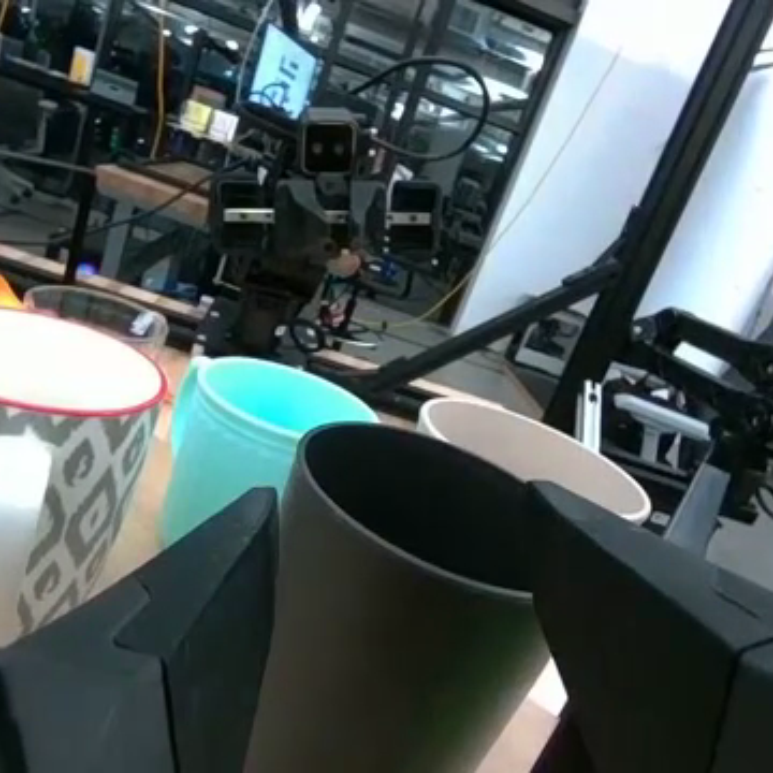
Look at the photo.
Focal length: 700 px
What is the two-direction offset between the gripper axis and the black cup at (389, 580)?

1 mm to the right / 27 mm down.

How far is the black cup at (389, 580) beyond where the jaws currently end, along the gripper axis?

21 mm.

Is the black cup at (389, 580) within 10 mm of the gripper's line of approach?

No.

